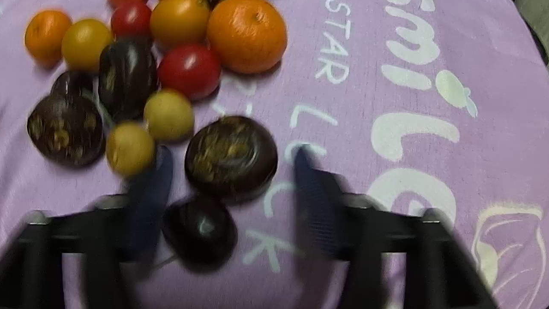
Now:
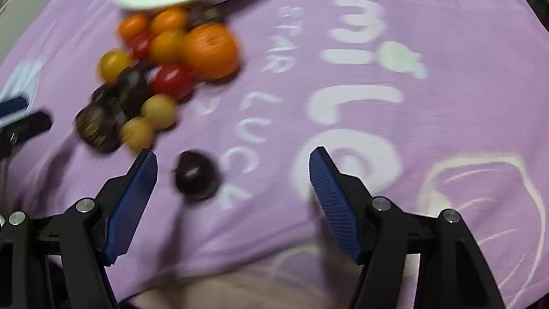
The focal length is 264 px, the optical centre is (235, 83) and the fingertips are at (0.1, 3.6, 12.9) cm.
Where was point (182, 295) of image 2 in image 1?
out of view
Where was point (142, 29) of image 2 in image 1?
out of view
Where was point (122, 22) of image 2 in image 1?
out of view
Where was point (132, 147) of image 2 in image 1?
[122, 172]
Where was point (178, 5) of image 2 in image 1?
out of view
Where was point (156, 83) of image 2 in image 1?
[165, 71]
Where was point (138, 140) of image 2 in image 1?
[132, 163]
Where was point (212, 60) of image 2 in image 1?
[251, 46]
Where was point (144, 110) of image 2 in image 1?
[145, 111]
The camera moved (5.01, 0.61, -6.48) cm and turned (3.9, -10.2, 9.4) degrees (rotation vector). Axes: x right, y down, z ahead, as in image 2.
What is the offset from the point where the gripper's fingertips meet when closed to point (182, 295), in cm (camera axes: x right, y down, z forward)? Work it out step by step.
In image 1: out of view, so can't triangulate
Depth by eye ≈ 11.1 cm
Right of the camera ≈ -3.0 cm
Down from the camera ≈ 11.9 cm
From the fingertips = (right, down, depth) − fingertips = (-3.0, 11.9, 11.1) − (0.1, 3.6, 12.9) = (-3.1, 8.3, -1.8) cm
Would closing now pinch that exact spot? no
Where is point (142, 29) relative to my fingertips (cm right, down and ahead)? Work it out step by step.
In image 1: out of view, so can't triangulate
Depth by eye ≈ 26.3 cm
Right of the camera ≈ -9.9 cm
Down from the camera ≈ -5.8 cm
From the fingertips = (right, down, depth) − fingertips = (-9.9, -5.8, 26.3) − (0.1, 3.6, 12.9) = (-10.0, -9.4, 13.4) cm
Would closing now pinch that exact spot? no
